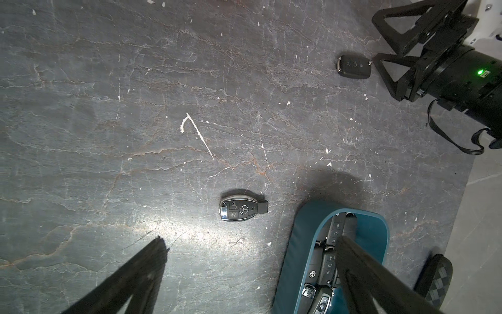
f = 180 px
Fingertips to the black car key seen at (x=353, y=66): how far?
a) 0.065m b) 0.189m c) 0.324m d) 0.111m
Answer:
c
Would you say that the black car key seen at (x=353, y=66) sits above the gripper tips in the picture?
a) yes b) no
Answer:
a
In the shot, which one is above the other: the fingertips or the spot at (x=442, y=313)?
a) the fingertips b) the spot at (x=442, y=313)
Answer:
a
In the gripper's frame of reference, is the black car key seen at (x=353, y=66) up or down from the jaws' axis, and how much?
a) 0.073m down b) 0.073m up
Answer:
b
